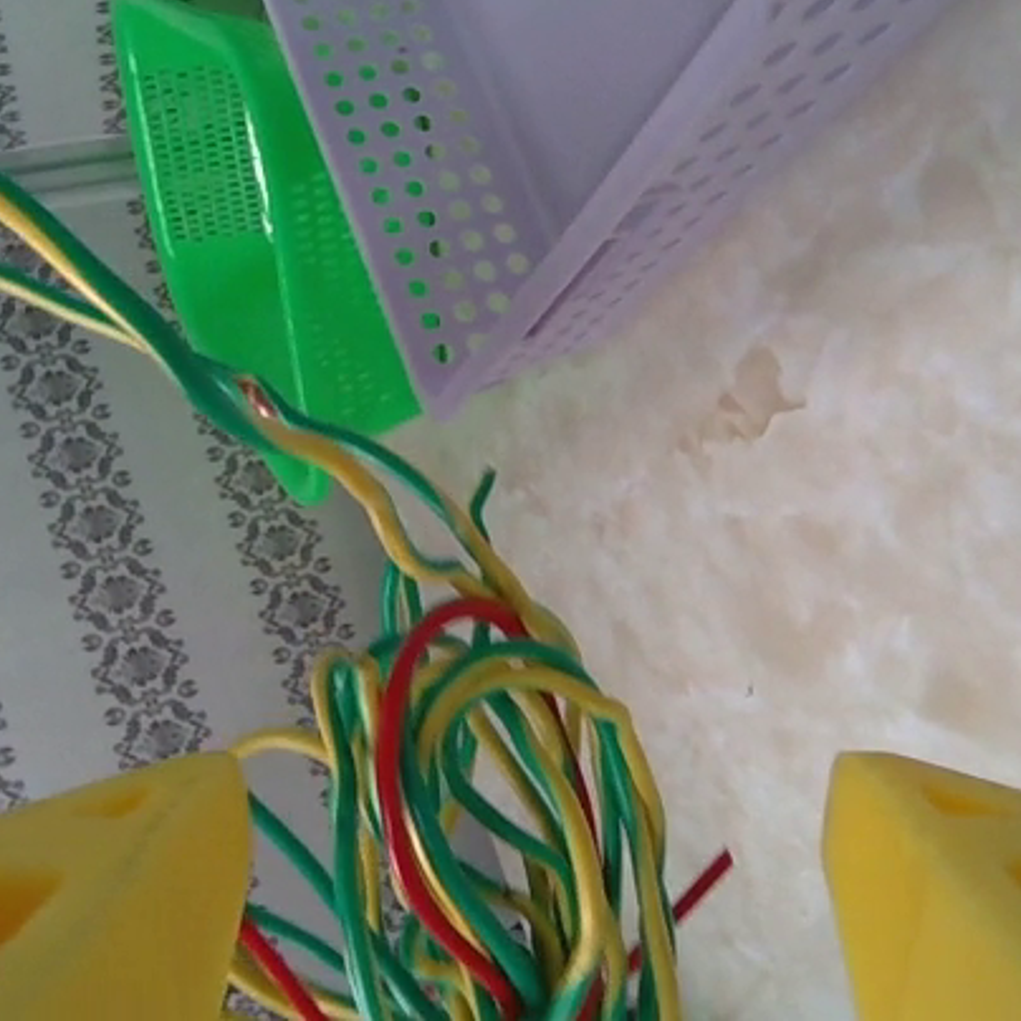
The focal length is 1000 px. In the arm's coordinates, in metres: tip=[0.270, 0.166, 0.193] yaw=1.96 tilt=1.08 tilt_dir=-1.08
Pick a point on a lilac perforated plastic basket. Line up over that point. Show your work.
Lilac perforated plastic basket: at (567, 24)
Spot straight below the gripper: right of the image
Error right in the image ~ -0.293 m
Error up in the image ~ 0.014 m
Image right, in the arm's axes = (cos(yaw), sin(yaw)) = (cos(1.96), sin(1.96)) = (-0.379, 0.925)
Image up, in the arm's axes = (-sin(yaw), cos(yaw)) = (-0.925, -0.379)
Move = error right * image right + error up * image up = -0.293 * (-0.379, 0.925) + 0.014 * (-0.925, -0.379) = (0.098, -0.276) m
New position = tip + move = (0.270, 0.166) + (0.098, -0.276) = (0.368, -0.110) m
Distance to move = sqrt(0.098**2 + (-0.276)**2) = 0.293 m
Lined up already (within 0.02 m)? 0.293 >= 0.02, so no
